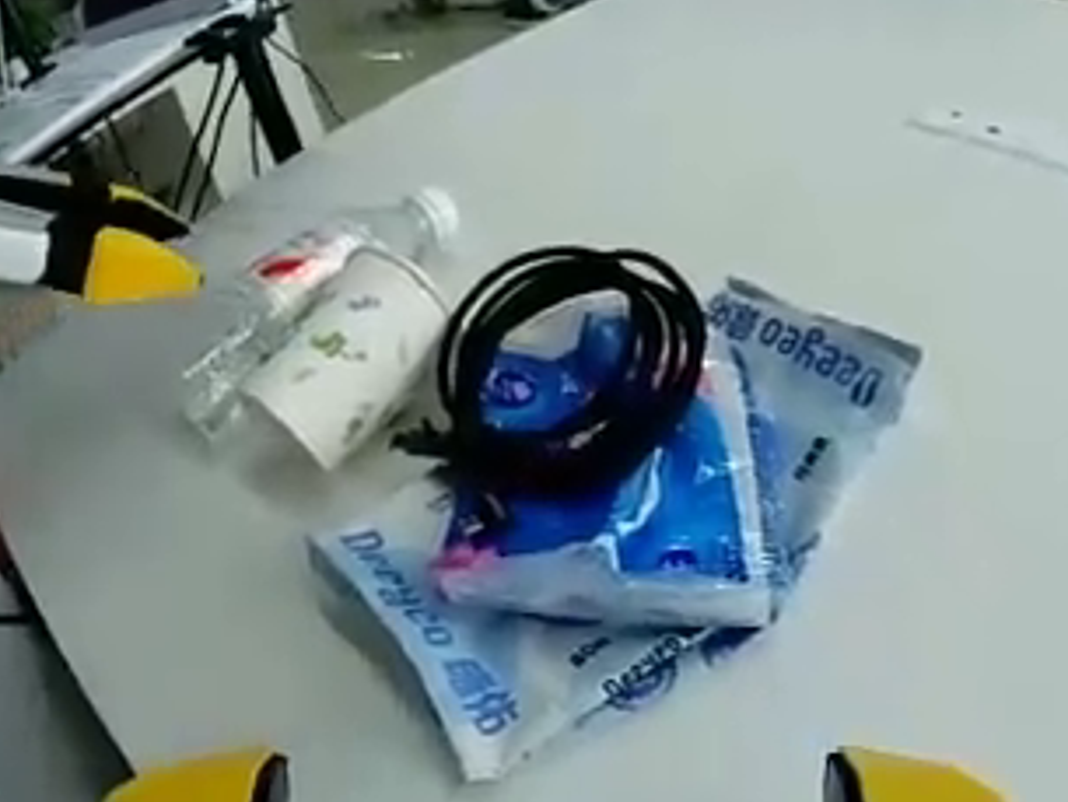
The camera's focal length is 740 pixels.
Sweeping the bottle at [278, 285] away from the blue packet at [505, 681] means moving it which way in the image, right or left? left
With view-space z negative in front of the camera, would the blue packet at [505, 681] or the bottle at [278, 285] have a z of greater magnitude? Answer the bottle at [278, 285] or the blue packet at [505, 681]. the bottle
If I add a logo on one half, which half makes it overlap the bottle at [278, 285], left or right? left
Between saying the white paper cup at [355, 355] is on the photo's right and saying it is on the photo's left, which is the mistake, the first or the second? the first
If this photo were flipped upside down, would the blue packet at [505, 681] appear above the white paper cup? yes
